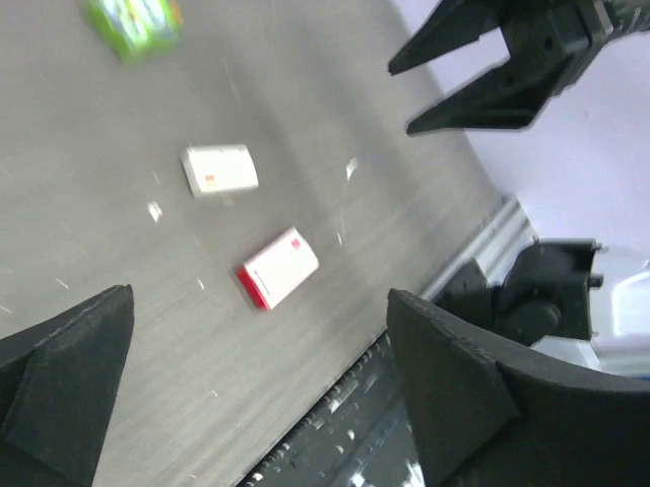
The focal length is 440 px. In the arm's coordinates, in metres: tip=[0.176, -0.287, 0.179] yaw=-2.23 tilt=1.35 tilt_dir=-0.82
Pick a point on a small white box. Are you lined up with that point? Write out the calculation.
Small white box: pixel (217, 164)
Going straight down, the gripper lands at: (111, 363)
Error right in the image ≈ 0.053 m
Error up in the image ≈ 0.155 m
Image right, in the arm's axes = (cos(yaw), sin(yaw)) = (cos(-2.23), sin(-2.23)) = (-0.612, -0.790)
Image up, in the arm's axes = (-sin(yaw), cos(yaw)) = (0.790, -0.612)
Move = error right × image right + error up × image up = 0.053 × (-0.612, -0.790) + 0.155 × (0.790, -0.612) = (0.090, -0.137) m
Target = tip + move = (0.176, -0.287) + (0.090, -0.137) = (0.266, -0.424) m
Distance to move = √(0.090² + (-0.137)²) = 0.164 m
Lined up (within 0.02 m)? 0.164 ≥ 0.02, so no
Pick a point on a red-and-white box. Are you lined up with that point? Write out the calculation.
Red-and-white box: pixel (271, 274)
Going straight down, the gripper lands at: (111, 363)
Error right in the image ≈ 0.108 m
Error up in the image ≈ 0.076 m
Image right, in the arm's axes = (cos(yaw), sin(yaw)) = (cos(-2.23), sin(-2.23)) = (-0.612, -0.790)
Image up, in the arm's axes = (-sin(yaw), cos(yaw)) = (0.790, -0.612)
Move = error right × image right + error up × image up = 0.108 × (-0.612, -0.790) + 0.076 × (0.790, -0.612) = (-0.006, -0.132) m
Target = tip + move = (0.176, -0.287) + (-0.006, -0.132) = (0.170, -0.419) m
Distance to move = √((-0.006)² + (-0.132)²) = 0.132 m
Lined up (within 0.02 m)? 0.132 ≥ 0.02, so no
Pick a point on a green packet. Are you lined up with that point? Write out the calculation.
Green packet: pixel (139, 24)
Going straight down, the gripper lands at: (111, 363)
Error right in the image ≈ -0.025 m, after correcting for the viewing angle (in raw pixels, the point is right of the landing spot)
Error up in the image ≈ 0.250 m
Image right, in the arm's axes = (cos(yaw), sin(yaw)) = (cos(-2.23), sin(-2.23)) = (-0.612, -0.790)
Image up, in the arm's axes = (-sin(yaw), cos(yaw)) = (0.790, -0.612)
Move = error right × image right + error up × image up = -0.025 × (-0.612, -0.790) + 0.250 × (0.790, -0.612) = (0.213, -0.133) m
Target = tip + move = (0.176, -0.287) + (0.213, -0.133) = (0.389, -0.420) m
Distance to move = √(0.213² + (-0.133)²) = 0.251 m
Lined up (within 0.02 m)? 0.251 ≥ 0.02, so no
